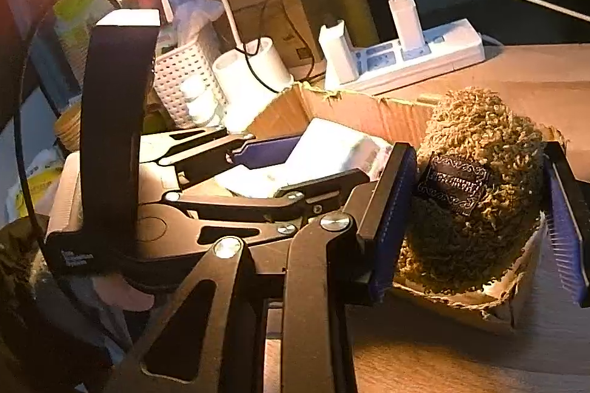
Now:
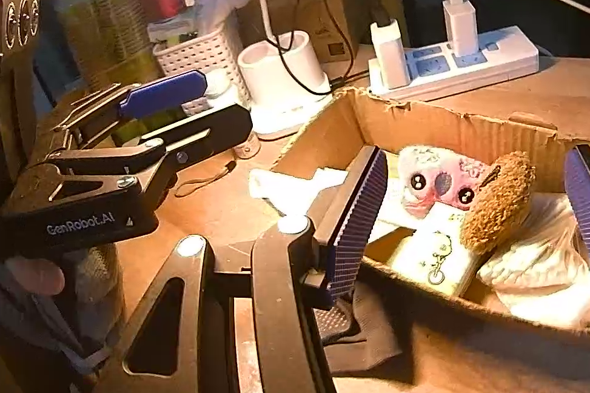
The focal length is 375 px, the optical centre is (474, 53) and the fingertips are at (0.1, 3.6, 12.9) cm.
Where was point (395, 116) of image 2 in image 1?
[331, 105]
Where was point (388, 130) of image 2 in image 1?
[329, 119]
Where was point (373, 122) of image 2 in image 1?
[317, 112]
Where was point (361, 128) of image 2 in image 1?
[309, 119]
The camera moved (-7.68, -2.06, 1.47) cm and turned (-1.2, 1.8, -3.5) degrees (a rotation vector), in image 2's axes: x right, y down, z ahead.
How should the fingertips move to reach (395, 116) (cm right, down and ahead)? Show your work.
Match in image 1: (331, 105)
Lens distortion: too large to triangulate
Estimated depth ≈ 30.5 cm
Right of the camera ≈ -6.7 cm
Down from the camera ≈ 5.2 cm
Offset = (right, down, depth) - fingertips = (-6.7, 5.2, 30.5) - (0.1, 3.6, 12.9) = (-6.8, 1.6, 17.6) cm
Between the fingers? no
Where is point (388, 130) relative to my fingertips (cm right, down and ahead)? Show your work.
Match in image 1: (329, 119)
Lens distortion: too large to triangulate
Estimated depth ≈ 31.7 cm
Right of the camera ≈ -7.6 cm
Down from the camera ≈ 6.7 cm
Offset = (right, down, depth) - fingertips = (-7.6, 6.7, 31.7) - (0.1, 3.6, 12.9) = (-7.7, 3.1, 18.8) cm
Between the fingers? no
